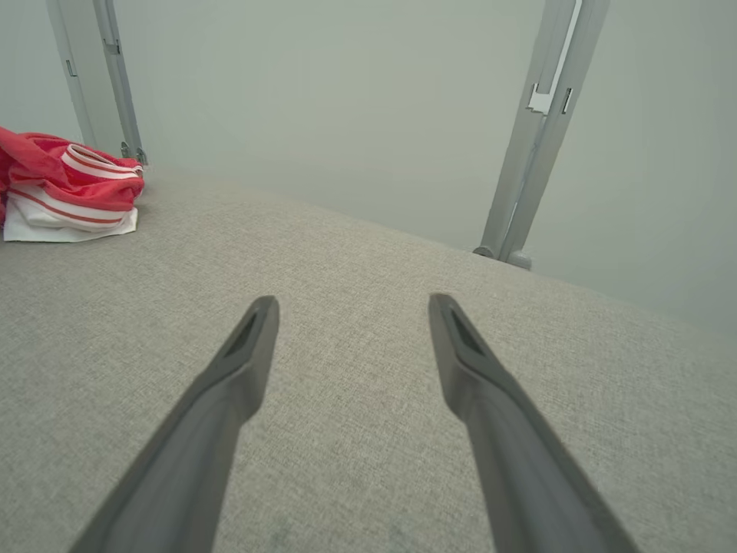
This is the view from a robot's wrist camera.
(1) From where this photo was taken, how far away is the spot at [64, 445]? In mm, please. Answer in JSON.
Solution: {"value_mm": 167}
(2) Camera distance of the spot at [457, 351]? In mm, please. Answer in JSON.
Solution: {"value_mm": 88}
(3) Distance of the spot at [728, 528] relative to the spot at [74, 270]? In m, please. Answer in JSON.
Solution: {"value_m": 0.422}
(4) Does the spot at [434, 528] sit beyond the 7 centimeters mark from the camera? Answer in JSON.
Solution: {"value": true}
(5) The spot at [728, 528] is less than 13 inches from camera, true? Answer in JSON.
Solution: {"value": true}
